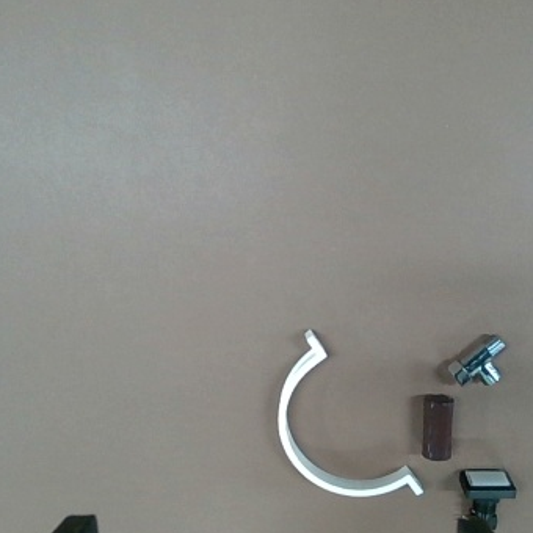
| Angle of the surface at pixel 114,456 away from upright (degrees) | 90° |
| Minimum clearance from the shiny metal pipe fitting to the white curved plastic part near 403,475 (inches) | 4 inches |
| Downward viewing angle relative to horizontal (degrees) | 83° |
